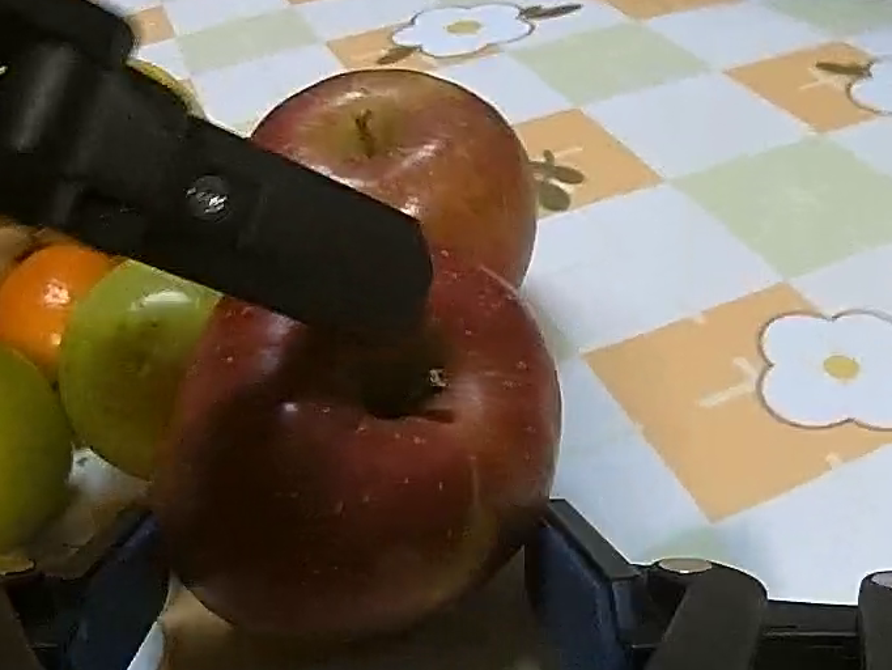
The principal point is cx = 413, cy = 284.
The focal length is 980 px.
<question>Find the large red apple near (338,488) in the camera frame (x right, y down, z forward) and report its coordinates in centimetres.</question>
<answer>(-0.2, 2.3, 11.5)</answer>
